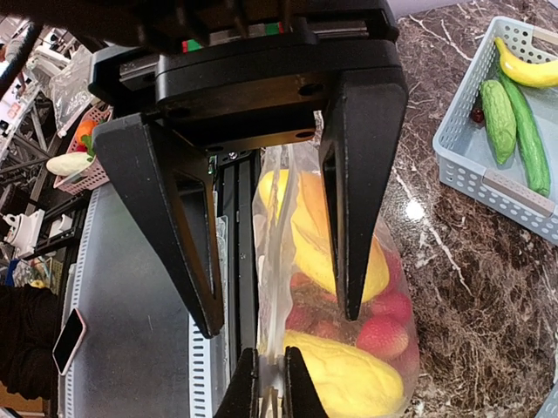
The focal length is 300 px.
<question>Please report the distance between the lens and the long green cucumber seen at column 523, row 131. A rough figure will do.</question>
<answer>Approximately 27 cm.</answer>
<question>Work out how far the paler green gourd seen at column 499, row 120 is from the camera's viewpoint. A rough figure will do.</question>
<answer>It's 28 cm away.</answer>
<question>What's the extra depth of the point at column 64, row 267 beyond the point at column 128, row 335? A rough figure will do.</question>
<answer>Around 19 cm deeper.</answer>
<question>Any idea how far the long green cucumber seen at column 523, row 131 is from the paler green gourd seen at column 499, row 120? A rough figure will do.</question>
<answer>Straight line: 4 cm.</answer>
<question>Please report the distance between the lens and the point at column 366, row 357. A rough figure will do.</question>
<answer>The camera is 17 cm from the point at column 366, row 357.</answer>
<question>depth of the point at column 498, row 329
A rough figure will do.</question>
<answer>23 cm or so.</answer>
